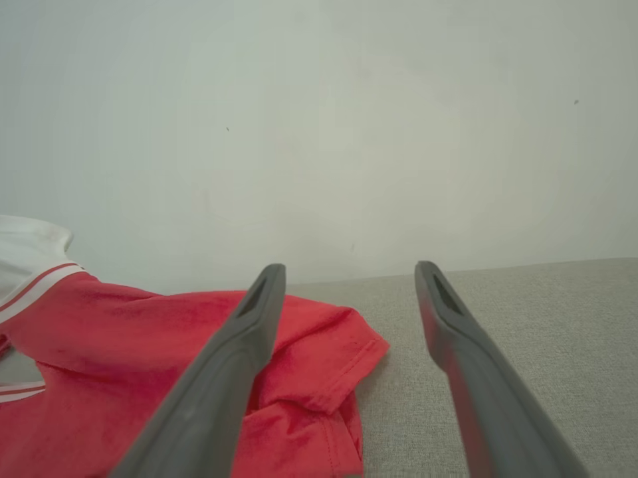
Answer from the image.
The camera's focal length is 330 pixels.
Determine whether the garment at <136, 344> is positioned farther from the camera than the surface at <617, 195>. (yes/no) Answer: No.
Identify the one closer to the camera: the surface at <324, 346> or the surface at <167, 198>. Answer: surface at <324, 346>
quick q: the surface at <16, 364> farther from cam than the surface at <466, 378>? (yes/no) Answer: Yes.
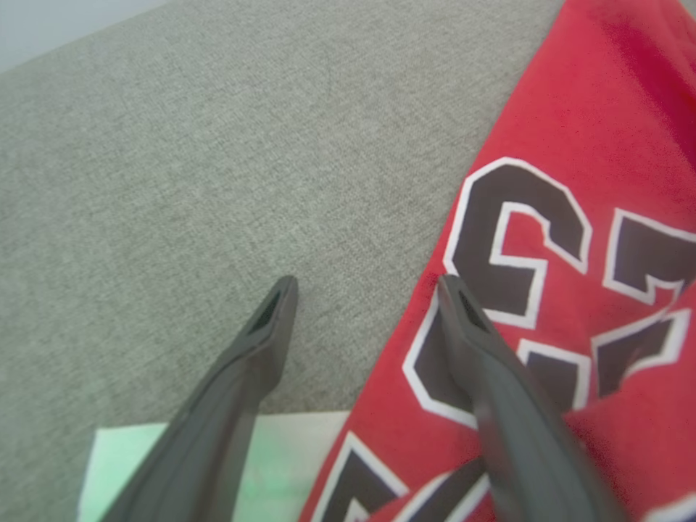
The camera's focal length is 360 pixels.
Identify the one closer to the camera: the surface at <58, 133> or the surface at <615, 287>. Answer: surface at <615, 287>
